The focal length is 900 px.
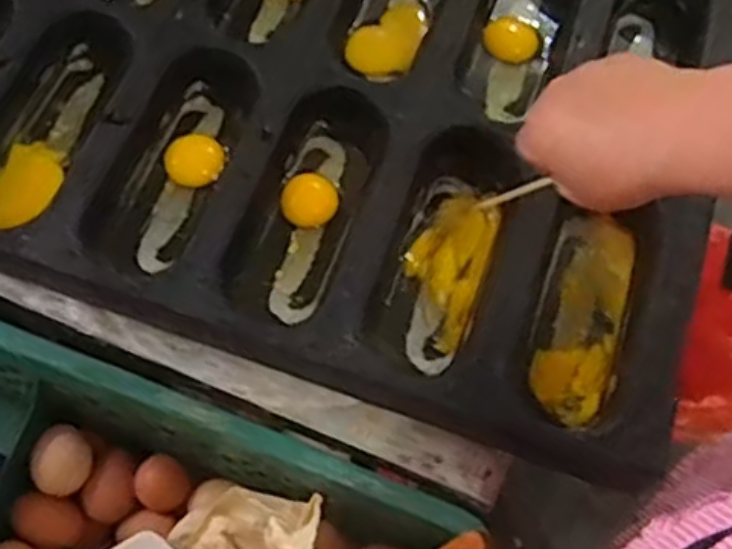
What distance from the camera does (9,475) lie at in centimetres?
64.0

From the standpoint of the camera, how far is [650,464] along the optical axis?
0.535 metres

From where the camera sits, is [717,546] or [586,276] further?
[586,276]

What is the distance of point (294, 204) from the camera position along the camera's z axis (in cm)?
61.7

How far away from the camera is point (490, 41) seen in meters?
0.685

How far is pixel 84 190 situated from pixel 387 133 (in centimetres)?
20.7

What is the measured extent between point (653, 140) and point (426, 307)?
21.5cm

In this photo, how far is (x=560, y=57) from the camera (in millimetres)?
661

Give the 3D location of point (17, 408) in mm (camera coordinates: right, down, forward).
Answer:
(-285, 109, 733)

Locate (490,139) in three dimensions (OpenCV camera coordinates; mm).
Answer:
(85, -93, 614)

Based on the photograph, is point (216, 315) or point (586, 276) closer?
point (216, 315)

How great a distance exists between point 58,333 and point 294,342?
16.4 cm

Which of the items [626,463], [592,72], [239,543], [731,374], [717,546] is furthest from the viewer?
[731,374]

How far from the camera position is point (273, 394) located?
0.571m

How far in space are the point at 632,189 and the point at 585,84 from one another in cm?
6.3

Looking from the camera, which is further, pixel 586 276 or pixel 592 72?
pixel 586 276

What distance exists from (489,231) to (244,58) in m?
0.208

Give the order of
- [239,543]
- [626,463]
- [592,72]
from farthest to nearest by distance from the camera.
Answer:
[239,543], [626,463], [592,72]

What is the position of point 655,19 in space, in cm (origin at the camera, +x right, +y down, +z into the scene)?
(22.7, -20.2, 70.4)

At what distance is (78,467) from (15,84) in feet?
0.913

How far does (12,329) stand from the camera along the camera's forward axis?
23.11 inches

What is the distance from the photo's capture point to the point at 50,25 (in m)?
0.647

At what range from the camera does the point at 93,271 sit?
1.834 ft
